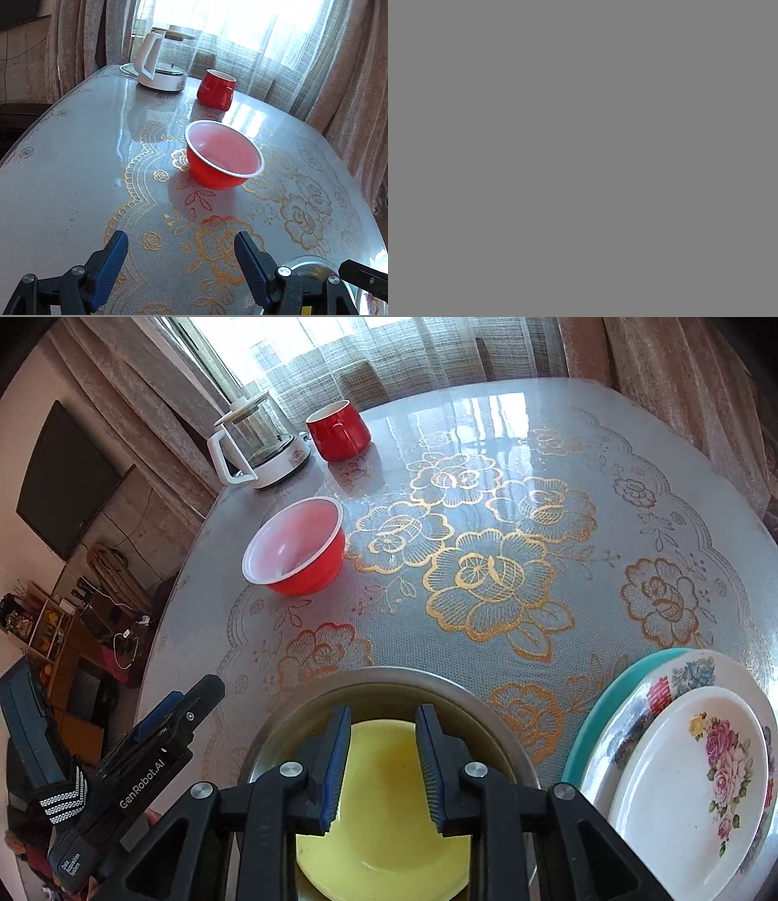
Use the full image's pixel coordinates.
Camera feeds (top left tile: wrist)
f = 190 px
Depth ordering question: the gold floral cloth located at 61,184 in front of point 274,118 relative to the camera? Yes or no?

yes

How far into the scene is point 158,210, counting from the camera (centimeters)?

Point 158,210 sits about 20.0 centimeters away.

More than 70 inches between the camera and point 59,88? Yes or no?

no

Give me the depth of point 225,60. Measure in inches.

Its depth is about 33.9 inches.

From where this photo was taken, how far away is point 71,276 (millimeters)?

Point 71,276 sits about 55 millimeters away.

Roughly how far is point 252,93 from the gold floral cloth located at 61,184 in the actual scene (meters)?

Around 0.989 meters, point to point.

